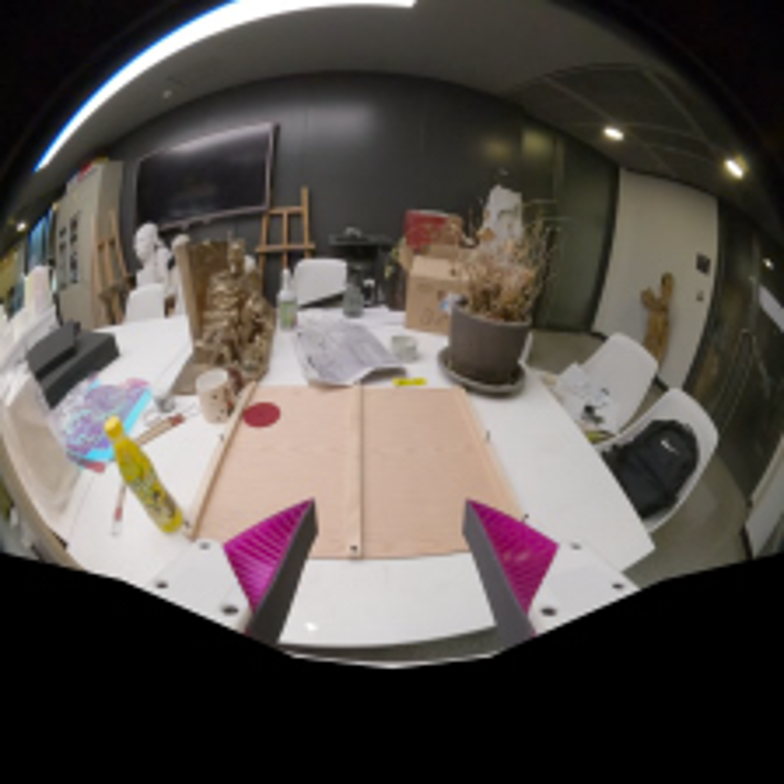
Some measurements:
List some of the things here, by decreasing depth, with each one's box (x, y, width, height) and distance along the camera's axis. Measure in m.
wooden easel: [256, 189, 59, 84], 2.299 m
white chair: [294, 259, 52, 45], 1.903 m
white chair: [126, 284, 38, 38], 1.532 m
white chair: [581, 332, 77, 95], 1.240 m
clear glass bottle: [343, 266, 21, 52], 1.155 m
cardboard box: [406, 256, 60, 80], 1.049 m
potted dried plant: [448, 214, 108, 171], 0.722 m
red round disc: [242, 402, 38, 25], 0.662 m
beige mug: [196, 368, 38, 56], 0.588 m
wooden drawing board: [192, 385, 330, 175], 0.555 m

